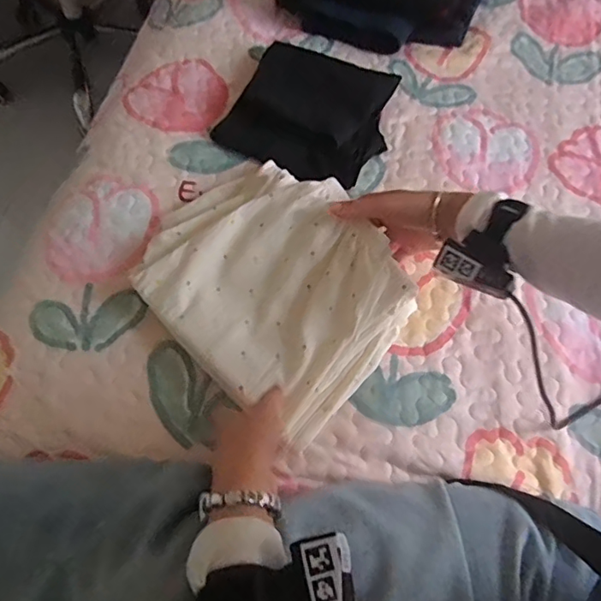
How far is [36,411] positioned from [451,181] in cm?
54.0

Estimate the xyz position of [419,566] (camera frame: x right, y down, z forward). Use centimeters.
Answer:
(8.5, 18.9, 37.2)

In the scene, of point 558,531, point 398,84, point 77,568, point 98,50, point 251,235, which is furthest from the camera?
point 98,50

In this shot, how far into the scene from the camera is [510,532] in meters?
0.399

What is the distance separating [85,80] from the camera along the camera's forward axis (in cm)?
127.1

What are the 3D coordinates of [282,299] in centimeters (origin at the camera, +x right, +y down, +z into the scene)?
(-1.9, -0.1, 54.5)

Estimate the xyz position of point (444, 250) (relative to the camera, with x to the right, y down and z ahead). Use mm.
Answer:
(131, -45, 473)

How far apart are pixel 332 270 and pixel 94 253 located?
0.277m

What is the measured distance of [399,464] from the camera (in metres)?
0.506

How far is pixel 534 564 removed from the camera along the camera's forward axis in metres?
0.378

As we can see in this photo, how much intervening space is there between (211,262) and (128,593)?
0.313 metres

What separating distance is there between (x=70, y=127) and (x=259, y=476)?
1.393 m

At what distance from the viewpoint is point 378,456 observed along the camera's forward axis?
19.88 inches

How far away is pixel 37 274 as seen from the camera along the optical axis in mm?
596

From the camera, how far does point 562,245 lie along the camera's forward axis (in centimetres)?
41.3

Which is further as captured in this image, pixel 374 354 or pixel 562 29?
pixel 562 29

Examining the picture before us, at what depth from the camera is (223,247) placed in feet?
1.828

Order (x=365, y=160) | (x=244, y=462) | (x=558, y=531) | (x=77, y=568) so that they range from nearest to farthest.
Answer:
(x=77, y=568) → (x=558, y=531) → (x=244, y=462) → (x=365, y=160)

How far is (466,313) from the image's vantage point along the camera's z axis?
58.1 cm

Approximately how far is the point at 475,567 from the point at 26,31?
5.556 ft

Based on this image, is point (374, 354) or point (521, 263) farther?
point (374, 354)

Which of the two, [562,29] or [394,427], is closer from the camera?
[394,427]

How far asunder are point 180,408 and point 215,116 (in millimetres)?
401
